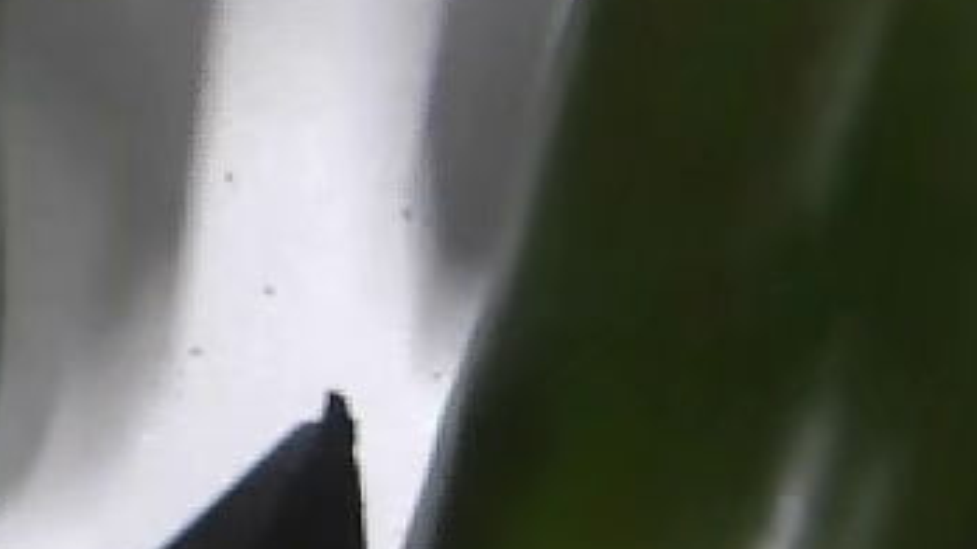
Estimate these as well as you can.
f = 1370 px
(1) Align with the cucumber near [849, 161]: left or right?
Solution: right
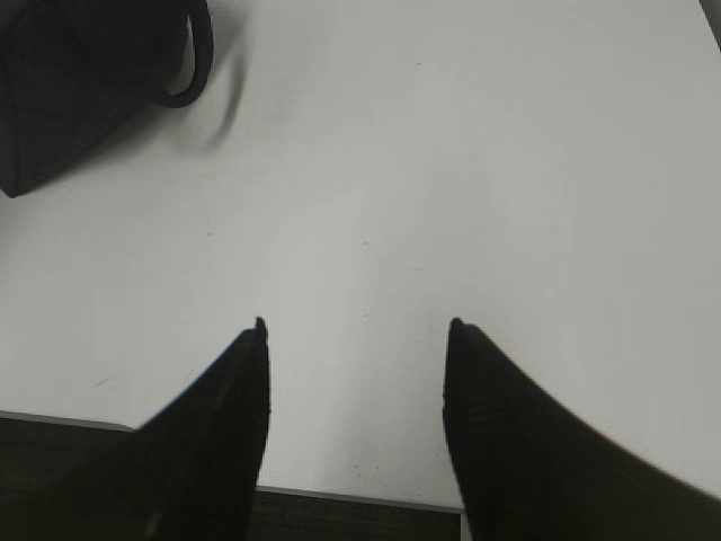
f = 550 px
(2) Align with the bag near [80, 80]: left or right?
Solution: left
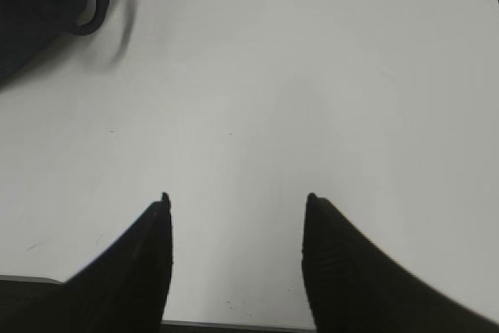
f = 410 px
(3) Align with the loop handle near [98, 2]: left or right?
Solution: left
